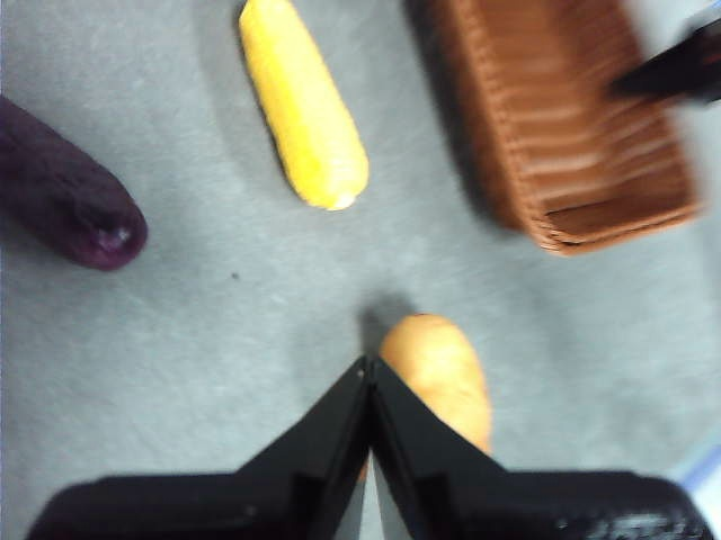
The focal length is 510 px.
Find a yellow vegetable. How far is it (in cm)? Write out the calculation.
Location: (319, 143)
Edges: (265, 115), (336, 89)
Size in pixels = √((336 - 265)² + (115 - 89)²) = 76 px
Physical size ≈ 4.4 cm
Depth = focal length · physical size / size in pixels = 510 · 4.4 / 76 = 29.5 cm
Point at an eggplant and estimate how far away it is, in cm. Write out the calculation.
Location: (56, 190)
Edges: (29, 230), (85, 153)
Size in pixels = √((85 - 29)² + (230 - 153)²) = 95 px
Physical size ≈ 4.0 cm
Depth = focal length · physical size / size in pixels = 510 · 4.0 / 95 = 21.5 cm
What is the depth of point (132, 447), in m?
0.23
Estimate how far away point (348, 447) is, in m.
0.09
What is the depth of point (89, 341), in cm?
23.4
